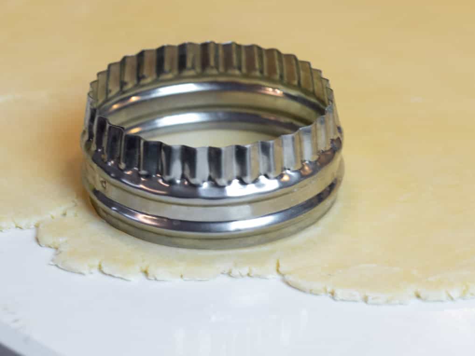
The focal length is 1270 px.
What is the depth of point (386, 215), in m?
0.408
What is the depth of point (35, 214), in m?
0.406
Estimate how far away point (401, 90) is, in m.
0.493
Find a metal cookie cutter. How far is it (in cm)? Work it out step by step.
Location: (209, 171)
Opposite edges: (81, 144), (341, 147)
Size in pixels = √((341 - 81)² + (147 - 144)²) = 260 px
Real size ≈ 8.0 cm
Depth = focal length · real size / size in pixels = 1270 · 8.0 / 260 = 39.1 cm
